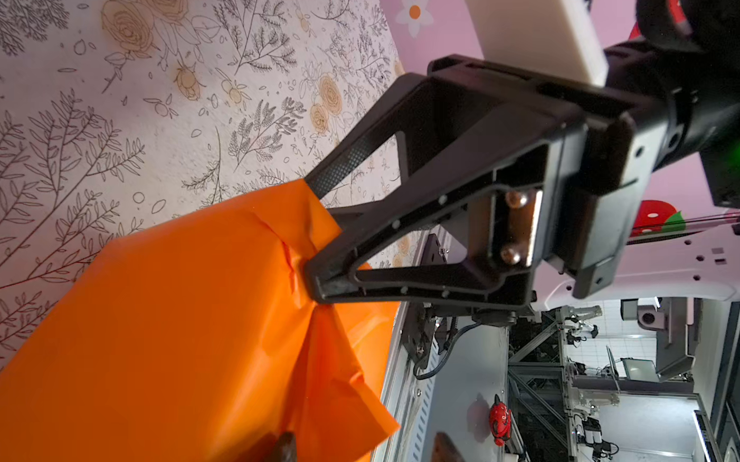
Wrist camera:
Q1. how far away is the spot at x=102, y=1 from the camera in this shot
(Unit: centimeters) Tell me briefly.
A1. Its depth is about 19.9 cm.

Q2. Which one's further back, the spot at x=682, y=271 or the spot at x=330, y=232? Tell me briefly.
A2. The spot at x=682, y=271 is the more distant one.

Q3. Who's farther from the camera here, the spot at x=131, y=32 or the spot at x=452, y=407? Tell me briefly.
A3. The spot at x=452, y=407, I'd say.

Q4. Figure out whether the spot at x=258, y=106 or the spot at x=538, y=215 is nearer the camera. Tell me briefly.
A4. The spot at x=538, y=215 is closer to the camera.

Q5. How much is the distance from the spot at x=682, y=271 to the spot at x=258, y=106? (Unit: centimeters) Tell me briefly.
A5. About 43.0 cm apart.

